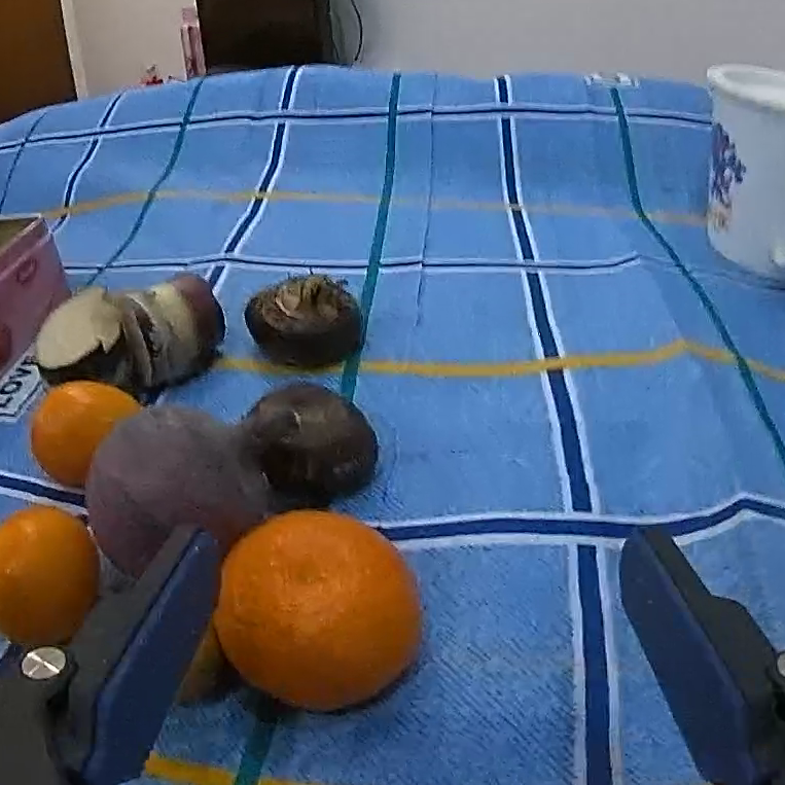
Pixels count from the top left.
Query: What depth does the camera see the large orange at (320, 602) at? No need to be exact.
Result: Somewhere near 125 mm.
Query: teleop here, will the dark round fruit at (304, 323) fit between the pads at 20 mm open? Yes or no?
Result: no
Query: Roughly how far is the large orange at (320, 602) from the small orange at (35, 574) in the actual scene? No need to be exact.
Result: Around 78 mm.
